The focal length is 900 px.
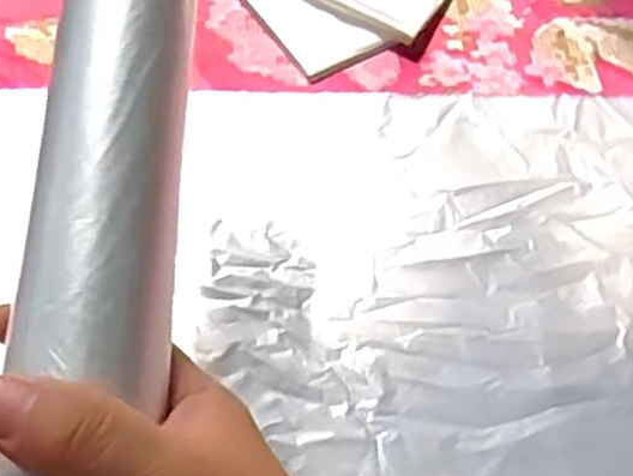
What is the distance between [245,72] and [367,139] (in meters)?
0.07

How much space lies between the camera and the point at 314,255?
1.225 ft

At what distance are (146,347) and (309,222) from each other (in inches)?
6.32

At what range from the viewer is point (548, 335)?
367mm

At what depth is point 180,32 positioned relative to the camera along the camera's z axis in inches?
10.47

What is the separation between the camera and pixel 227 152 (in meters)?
0.40

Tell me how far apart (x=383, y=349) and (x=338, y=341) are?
0.059 feet

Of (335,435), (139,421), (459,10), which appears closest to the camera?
(139,421)

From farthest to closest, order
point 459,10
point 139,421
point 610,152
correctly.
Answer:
point 459,10 → point 610,152 → point 139,421

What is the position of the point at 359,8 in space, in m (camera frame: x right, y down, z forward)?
(0.021, -0.114, 0.443)

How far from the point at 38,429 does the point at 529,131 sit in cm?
29.4

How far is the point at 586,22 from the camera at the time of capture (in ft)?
1.52

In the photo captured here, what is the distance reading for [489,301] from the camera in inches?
14.62

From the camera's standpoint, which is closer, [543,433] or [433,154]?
[543,433]

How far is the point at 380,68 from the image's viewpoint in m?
0.43

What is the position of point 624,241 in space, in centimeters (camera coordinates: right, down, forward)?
(13.5, 0.2, 39.4)

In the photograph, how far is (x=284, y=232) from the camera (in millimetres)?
378

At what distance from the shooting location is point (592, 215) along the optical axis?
15.71 inches

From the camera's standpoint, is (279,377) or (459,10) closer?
(279,377)

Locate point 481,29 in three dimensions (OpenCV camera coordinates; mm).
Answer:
(84, -107, 455)

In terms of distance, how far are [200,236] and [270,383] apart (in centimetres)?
6.9

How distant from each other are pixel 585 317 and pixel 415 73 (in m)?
0.14
